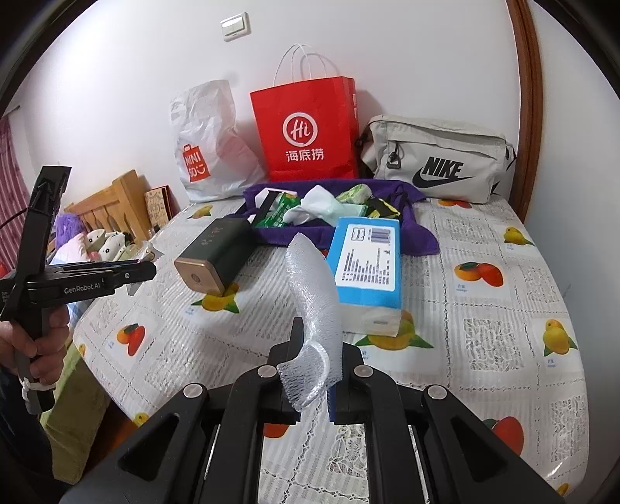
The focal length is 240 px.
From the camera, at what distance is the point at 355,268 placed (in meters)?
0.26

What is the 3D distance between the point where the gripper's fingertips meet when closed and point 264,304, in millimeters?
198

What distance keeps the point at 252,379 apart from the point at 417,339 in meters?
0.22

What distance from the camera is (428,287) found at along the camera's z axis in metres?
0.30

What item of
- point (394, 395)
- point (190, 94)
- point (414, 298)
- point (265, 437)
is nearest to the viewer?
point (394, 395)

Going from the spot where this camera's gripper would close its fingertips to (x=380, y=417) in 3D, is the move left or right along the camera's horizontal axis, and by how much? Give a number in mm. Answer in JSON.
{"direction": "right", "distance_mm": 17}

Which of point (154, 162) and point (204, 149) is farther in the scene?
point (154, 162)

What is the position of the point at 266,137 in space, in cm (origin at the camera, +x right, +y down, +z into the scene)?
(-12.0, -31.4, 52.7)

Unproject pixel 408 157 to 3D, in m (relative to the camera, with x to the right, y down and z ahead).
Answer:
(0.201, -0.228, 0.452)

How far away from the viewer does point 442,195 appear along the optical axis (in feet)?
1.54

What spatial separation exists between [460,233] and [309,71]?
1.790 ft

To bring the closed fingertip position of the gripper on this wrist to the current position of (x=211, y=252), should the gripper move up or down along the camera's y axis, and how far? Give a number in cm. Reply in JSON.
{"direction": "up", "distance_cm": 5.2}

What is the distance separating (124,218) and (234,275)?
1.09 metres

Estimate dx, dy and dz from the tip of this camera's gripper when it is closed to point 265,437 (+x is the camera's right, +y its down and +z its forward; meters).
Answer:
(-0.048, 0.130, 0.052)

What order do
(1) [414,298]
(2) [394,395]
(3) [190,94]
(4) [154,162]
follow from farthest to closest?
(4) [154,162] → (3) [190,94] → (1) [414,298] → (2) [394,395]

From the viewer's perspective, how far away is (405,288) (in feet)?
0.99

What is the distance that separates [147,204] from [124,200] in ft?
0.40

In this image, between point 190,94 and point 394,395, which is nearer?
point 394,395

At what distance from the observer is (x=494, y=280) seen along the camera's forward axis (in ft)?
0.92

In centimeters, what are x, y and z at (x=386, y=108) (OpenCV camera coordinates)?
(18.7, -40.2, 50.7)

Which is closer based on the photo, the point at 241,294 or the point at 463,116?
the point at 241,294

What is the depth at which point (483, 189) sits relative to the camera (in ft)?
1.40

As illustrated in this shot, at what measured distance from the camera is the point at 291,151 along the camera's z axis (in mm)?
533

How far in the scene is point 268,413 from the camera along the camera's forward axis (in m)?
0.06

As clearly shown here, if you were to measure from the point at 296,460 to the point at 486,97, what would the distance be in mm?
807

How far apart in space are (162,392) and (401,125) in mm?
627

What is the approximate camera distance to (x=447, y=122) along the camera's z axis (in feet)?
1.42
